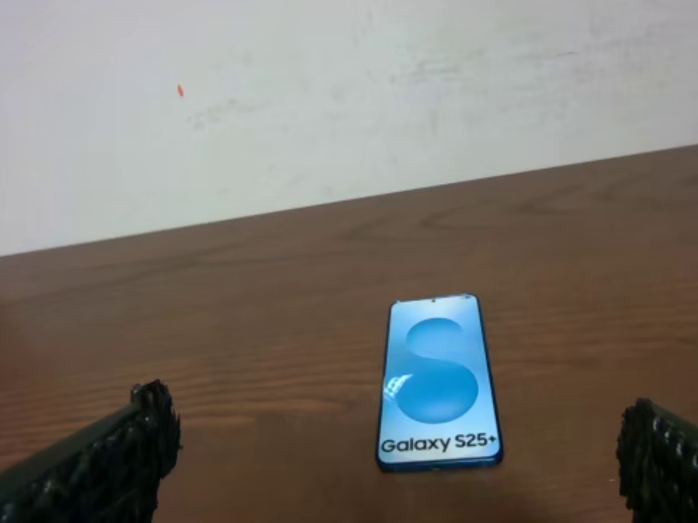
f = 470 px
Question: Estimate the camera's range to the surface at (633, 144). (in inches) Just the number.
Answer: 22.4

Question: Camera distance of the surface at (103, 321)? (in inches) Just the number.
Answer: 18.8

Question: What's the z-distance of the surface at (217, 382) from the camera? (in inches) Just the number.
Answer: 14.6

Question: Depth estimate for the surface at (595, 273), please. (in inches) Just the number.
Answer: 15.4

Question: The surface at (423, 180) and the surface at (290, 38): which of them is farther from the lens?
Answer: surface at (423, 180)

